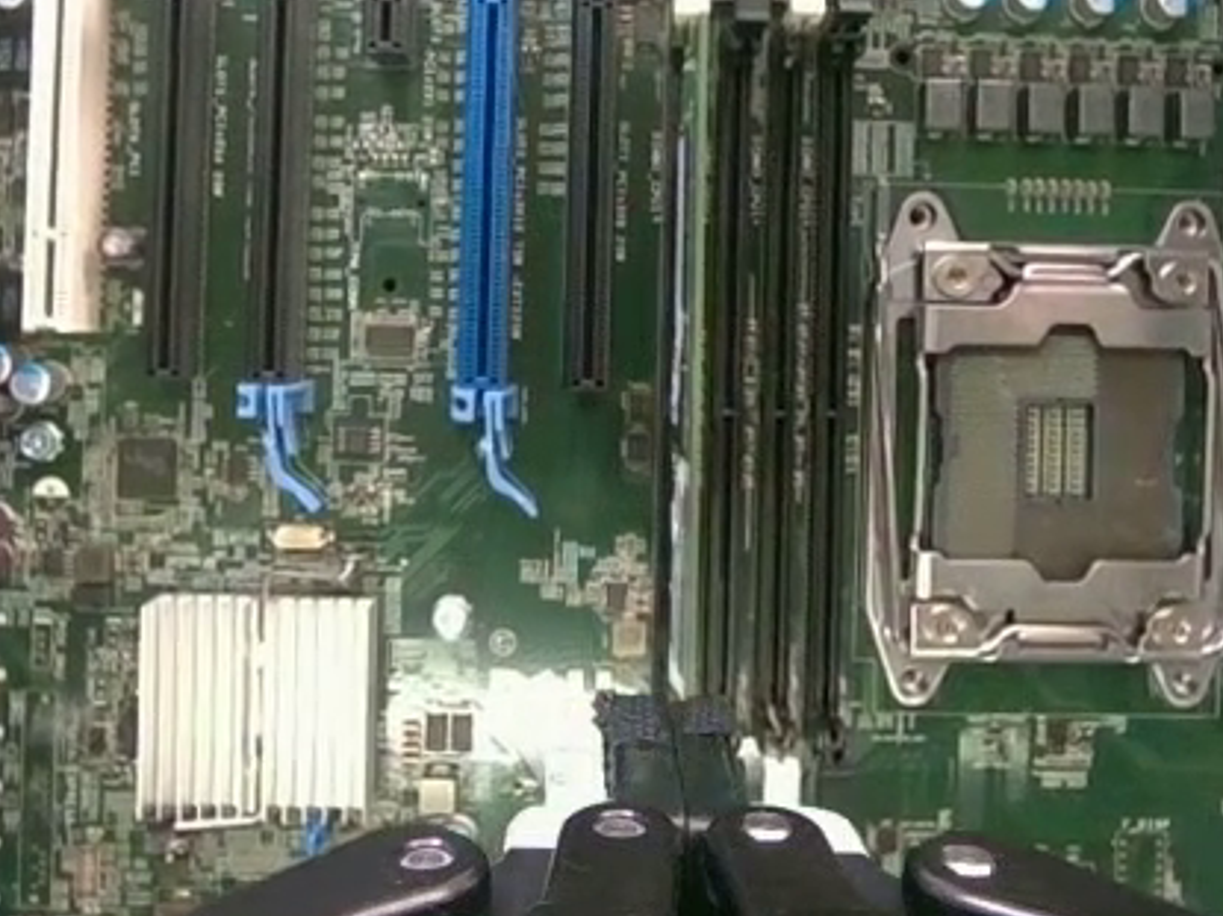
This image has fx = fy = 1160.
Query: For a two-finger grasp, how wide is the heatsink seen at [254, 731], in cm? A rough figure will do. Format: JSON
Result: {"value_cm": 4}
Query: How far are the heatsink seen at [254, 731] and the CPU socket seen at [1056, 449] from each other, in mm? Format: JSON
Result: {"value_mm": 168}
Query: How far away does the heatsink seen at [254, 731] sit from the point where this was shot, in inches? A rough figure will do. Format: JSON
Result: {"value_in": 9}
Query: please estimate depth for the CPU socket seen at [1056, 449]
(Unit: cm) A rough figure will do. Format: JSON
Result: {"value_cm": 23}
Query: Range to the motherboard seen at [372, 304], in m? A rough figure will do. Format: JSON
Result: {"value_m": 0.23}
